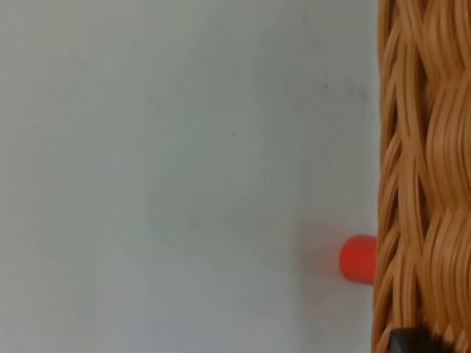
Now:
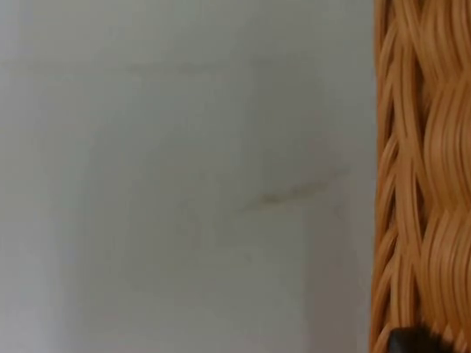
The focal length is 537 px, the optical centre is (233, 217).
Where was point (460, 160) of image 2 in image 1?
moved
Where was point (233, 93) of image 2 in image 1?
out of view
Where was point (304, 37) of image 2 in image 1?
out of view
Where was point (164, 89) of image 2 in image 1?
out of view
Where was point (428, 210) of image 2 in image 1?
moved
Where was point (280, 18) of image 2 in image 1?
out of view
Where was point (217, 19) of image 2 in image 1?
out of view
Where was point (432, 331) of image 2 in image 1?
on the gripper
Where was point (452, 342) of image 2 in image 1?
on the gripper
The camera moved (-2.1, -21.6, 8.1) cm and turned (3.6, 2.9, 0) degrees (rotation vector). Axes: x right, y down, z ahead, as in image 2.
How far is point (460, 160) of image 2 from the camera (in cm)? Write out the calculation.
In image 1: it moved, so can't triangulate
Estimated depth ~ 10.4 cm
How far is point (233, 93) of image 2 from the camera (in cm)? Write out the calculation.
In image 1: out of view, so can't triangulate
Estimated depth ~ 21.1 cm
